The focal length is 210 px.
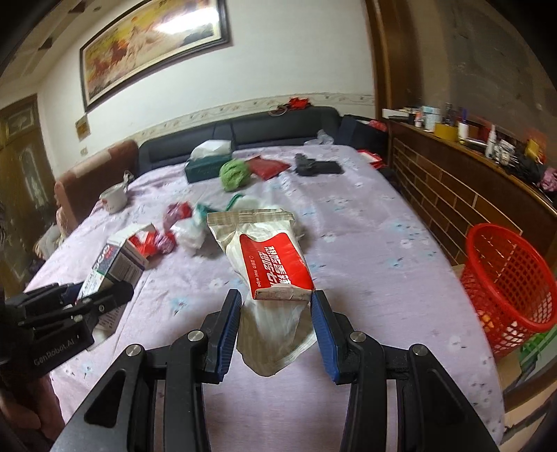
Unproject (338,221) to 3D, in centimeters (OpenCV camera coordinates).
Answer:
(10.2, -3.0, 32.9)

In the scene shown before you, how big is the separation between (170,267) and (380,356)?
294 mm

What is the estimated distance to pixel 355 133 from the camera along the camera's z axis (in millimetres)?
1139

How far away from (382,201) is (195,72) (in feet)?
6.337

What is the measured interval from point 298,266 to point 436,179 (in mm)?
837

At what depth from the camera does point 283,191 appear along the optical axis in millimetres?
440

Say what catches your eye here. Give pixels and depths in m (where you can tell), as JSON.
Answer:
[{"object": "red-and-white wet-wipe pack", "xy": [268, 257], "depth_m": 0.136}, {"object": "red basket", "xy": [505, 282]}]

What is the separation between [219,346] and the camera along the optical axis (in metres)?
0.072

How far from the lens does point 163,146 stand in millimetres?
1550

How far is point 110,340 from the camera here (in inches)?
7.23

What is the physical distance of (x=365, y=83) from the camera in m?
1.311

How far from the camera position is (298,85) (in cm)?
140.3

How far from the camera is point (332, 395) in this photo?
0.443 feet

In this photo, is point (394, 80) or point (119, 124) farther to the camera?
point (119, 124)

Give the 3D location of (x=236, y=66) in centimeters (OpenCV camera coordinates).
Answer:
(-31.4, -145.3, 132.4)

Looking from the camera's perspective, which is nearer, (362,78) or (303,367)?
(303,367)

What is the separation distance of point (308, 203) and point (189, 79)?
6.158 ft

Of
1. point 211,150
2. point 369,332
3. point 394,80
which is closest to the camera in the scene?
point 369,332
